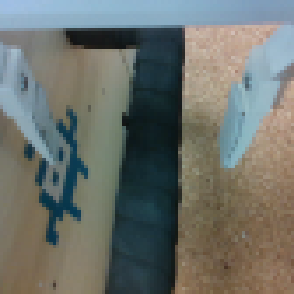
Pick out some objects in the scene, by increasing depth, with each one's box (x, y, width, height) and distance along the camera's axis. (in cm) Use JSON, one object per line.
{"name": "black rubber strip", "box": [105, 28, 81, 266], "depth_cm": 16.1}
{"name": "wooden board", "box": [0, 32, 136, 262], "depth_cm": 29.7}
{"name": "wooden board", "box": [175, 24, 119, 270], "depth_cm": 30.4}

